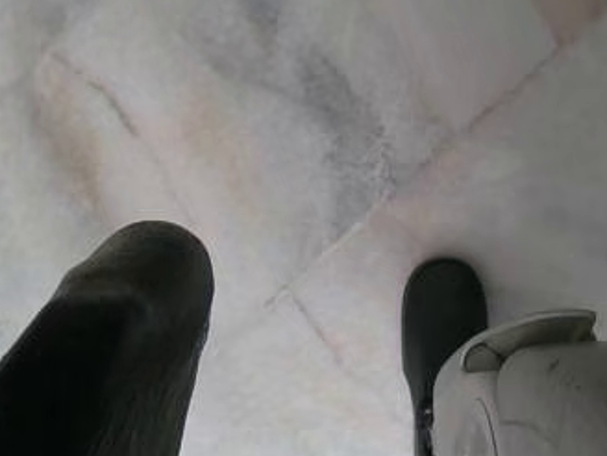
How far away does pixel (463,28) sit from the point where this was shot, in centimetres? It's roughly 58.3 centimetres from the lens.
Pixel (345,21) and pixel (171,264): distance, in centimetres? My estimate is 53.2 centimetres.
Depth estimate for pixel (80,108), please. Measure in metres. I'd estimate 0.628 metres.
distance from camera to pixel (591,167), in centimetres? Close to 57.8 centimetres.
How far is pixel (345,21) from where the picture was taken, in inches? Around 23.4 inches.
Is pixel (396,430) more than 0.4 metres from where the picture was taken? Yep
